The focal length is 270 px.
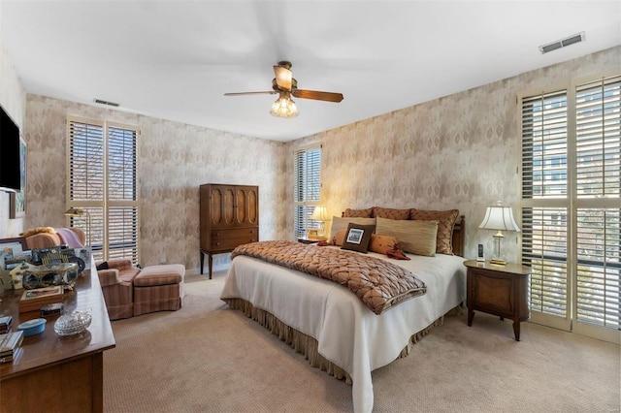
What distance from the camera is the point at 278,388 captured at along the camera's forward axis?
1.92 m

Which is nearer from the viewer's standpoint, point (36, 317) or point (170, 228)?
point (36, 317)

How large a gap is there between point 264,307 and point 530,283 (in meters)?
2.90

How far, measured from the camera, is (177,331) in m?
2.77

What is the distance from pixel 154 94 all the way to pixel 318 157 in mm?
2979

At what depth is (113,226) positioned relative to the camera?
4.14 metres

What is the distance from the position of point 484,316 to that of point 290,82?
333cm

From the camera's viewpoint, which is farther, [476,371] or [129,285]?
[129,285]

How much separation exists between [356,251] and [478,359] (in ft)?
5.22

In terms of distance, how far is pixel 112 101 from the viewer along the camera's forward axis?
377 centimetres

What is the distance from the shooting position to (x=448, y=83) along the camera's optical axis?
323cm

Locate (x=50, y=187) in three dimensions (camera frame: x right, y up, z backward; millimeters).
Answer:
(-3543, 258, -3678)

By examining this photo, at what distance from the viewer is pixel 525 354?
2.32 metres

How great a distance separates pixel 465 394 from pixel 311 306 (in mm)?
1206

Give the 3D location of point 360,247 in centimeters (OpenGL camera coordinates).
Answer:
(64, -52, -342)

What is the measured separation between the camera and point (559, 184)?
2766mm

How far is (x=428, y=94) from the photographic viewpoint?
140 inches

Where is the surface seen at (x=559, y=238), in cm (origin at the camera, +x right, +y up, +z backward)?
(256, -32, -277)

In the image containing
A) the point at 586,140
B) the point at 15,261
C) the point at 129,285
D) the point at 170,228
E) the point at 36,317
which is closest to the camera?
the point at 36,317

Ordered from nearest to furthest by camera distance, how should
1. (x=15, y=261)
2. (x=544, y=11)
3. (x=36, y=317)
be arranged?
(x=36, y=317) < (x=15, y=261) < (x=544, y=11)

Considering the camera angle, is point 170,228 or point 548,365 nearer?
point 548,365

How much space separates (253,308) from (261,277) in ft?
1.55

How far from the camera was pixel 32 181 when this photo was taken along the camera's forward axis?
3545 millimetres
